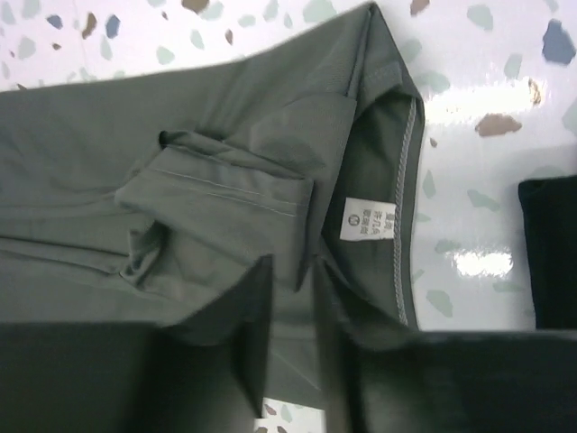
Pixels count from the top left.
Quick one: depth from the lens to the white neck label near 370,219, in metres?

0.214 metres

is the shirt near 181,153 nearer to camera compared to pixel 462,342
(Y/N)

N

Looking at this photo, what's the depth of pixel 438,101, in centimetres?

19.1 centimetres

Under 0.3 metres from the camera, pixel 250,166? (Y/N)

Y

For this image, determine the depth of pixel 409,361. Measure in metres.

0.041 metres

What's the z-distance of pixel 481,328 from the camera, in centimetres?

20.2 centimetres

